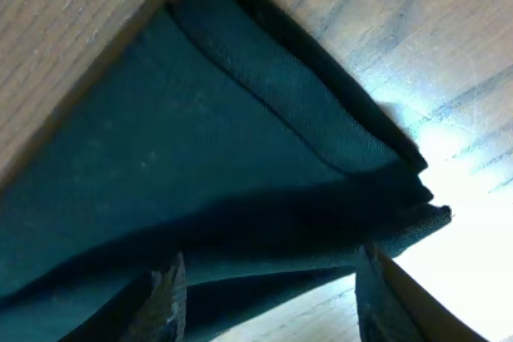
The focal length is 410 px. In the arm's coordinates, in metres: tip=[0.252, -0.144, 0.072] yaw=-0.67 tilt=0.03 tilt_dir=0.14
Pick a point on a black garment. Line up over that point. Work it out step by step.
Black garment: pixel (225, 157)
Spot straight below the gripper: (264, 136)
Error right in the image ≈ -0.017 m
Error up in the image ≈ -0.011 m
Image right, in the arm's axes = (cos(yaw), sin(yaw)) = (cos(-0.67), sin(-0.67)) = (0.784, -0.621)
Image up, in the arm's axes = (-sin(yaw), cos(yaw)) = (0.621, 0.784)
Move = error right * image right + error up * image up = -0.017 * (0.784, -0.621) + (-0.011) * (0.621, 0.784) = (-0.020, 0.002) m
Target = tip + move = (0.252, -0.144) + (-0.020, 0.002) = (0.232, -0.142) m
Distance to move = sqrt((-0.020)^2 + 0.002^2) = 0.02010 m
Lined up already (within 0.02 m)? 0.02010 >= 0.02, so no
